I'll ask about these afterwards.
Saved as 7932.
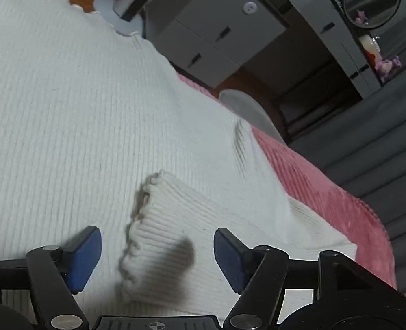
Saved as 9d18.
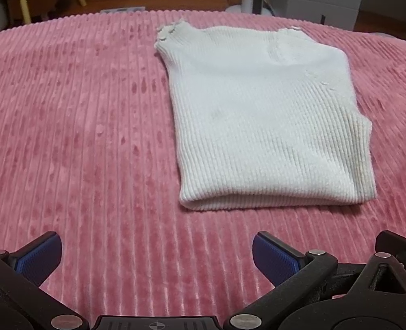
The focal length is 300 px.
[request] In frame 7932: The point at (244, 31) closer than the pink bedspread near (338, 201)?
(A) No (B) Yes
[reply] A
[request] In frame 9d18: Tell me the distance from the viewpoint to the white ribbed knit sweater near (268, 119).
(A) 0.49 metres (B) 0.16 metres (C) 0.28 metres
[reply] C
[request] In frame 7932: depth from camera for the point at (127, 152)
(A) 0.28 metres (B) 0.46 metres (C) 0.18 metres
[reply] C
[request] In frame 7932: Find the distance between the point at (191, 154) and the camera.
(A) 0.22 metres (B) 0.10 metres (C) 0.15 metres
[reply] A
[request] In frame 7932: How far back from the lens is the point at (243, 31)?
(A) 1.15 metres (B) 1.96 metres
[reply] A
